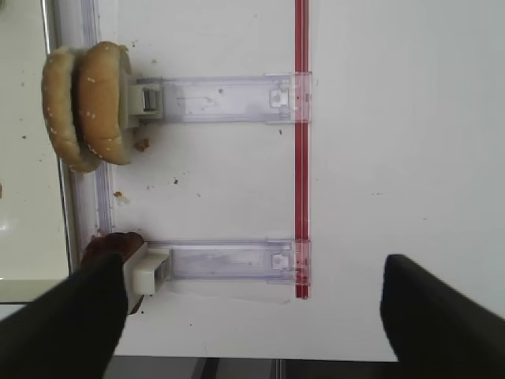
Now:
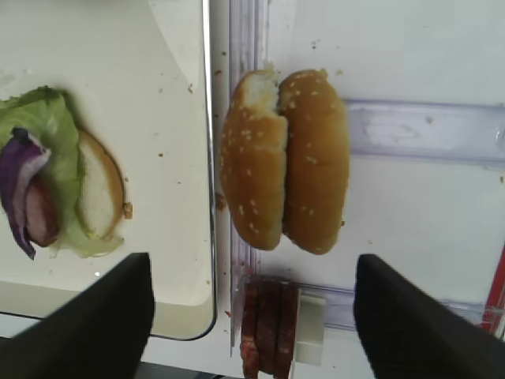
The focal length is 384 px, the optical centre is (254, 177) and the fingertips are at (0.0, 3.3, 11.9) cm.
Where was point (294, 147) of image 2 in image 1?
[81, 74]
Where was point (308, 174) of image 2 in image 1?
[89, 89]
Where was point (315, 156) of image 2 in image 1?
[93, 77]
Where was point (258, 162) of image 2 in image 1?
[49, 79]
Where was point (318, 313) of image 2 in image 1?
[158, 257]
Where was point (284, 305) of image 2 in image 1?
[121, 241]
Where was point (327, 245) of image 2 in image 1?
[114, 146]
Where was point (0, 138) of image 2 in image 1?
out of view
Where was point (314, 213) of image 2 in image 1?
[95, 117]
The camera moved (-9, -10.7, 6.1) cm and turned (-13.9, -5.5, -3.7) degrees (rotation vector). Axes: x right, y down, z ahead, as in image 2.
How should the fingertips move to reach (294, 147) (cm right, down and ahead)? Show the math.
Match in image 1: (81, 74)
Lens distortion: small
With the camera's turn undone = (81, 74) rotated by (13.9, 5.5, 3.7) degrees = (119, -40)
Shift in y = -40 - 147 = -187 px
Pixels from centre = -40 - 177 = -217 px
Depth = (focal length * move down - pixels from centre * move ahead) / shift = (384 * (-10.7) - (-217) * 6.1) / (-187) = (-4108.8 - (-1323.7)) / (-187) = -2785.1 / (-187) = 14.9 cm
Right of the camera = (x - centre x) * depth / focal length = (294 - 254) * 14.9 / 384 = 1.6 cm
Down from the camera = (y - centre y) * depth / focal length = (147 - 177) * 14.9 / 384 = -1.2 cm
From the fingertips = (right, down, depth) - fingertips = (1.6, -1.2, 14.9) - (0.0, 3.3, 11.9) = (1.6, -4.5, 3.0) cm
Between the fingers? no
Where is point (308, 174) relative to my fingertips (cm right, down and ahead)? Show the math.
Match in image 1: (89, 89)
Lens distortion: small
With the camera's turn undone = (89, 89) rotated by (13.9, 5.5, 3.7) degrees = (128, -22)
Shift in y = -22 - 174 = -196 px
Pixels from centre = -22 - 177 = -199 px
Depth = (focal length * move down - pixels from centre * move ahead) / shift = (384 * (-10.7) - (-199) * 6.1) / (-196) = (-4108.8 - (-1213.9)) / (-196) = -2894.9 / (-196) = 14.8 cm
Right of the camera = (x - centre x) * depth / focal length = (308 - 254) * 14.8 / 384 = 2.1 cm
Down from the camera = (y - centre y) * depth / focal length = (174 - 177) * 14.8 / 384 = -0.1 cm
From the fingertips = (right, down, depth) - fingertips = (2.1, -0.1, 14.8) - (0.0, 3.3, 11.9) = (2.1, -3.4, 2.9) cm
Between the fingers? no
